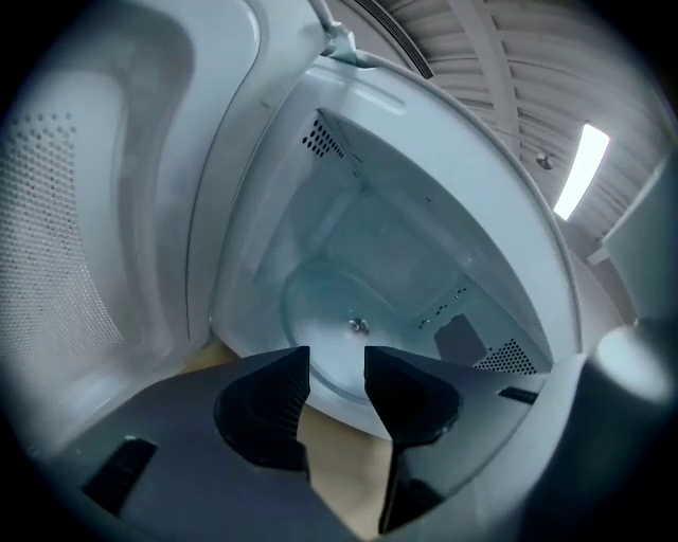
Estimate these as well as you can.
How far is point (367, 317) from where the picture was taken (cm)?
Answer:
Approx. 27.9 cm
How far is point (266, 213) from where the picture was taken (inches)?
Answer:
Approx. 3.1 in
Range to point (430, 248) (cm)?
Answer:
Approx. 29.6 cm
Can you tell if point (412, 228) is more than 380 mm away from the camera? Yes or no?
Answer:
No
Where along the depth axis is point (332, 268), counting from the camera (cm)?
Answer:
Approx. 33.2 cm
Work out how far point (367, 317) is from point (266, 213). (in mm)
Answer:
Approx. 246 mm
